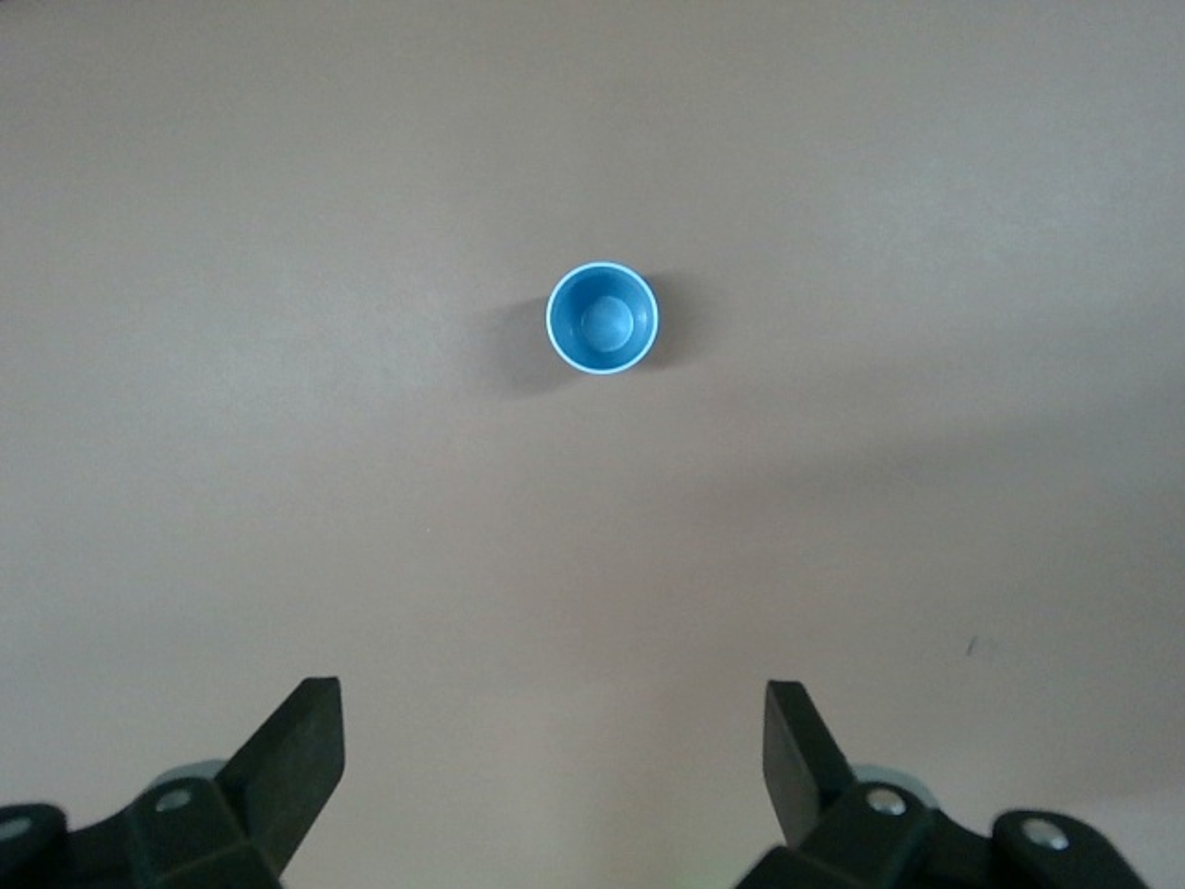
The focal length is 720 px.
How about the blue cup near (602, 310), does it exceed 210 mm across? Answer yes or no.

No

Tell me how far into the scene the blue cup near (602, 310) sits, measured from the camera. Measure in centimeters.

60.5 cm

